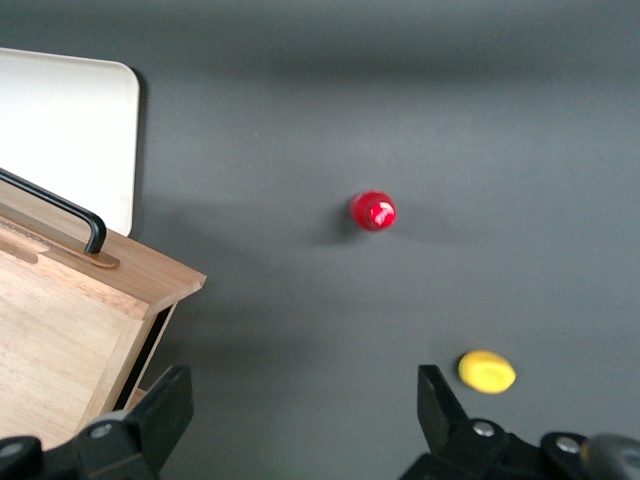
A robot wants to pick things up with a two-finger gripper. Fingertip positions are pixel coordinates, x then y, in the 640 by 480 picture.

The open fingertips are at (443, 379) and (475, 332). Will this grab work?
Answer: No

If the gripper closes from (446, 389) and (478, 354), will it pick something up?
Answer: No

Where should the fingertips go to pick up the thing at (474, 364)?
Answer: [[467, 386], [500, 351]]

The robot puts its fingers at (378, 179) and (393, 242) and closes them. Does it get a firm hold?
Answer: Yes

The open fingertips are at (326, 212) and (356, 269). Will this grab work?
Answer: No

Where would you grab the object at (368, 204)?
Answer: [[366, 238], [382, 190]]

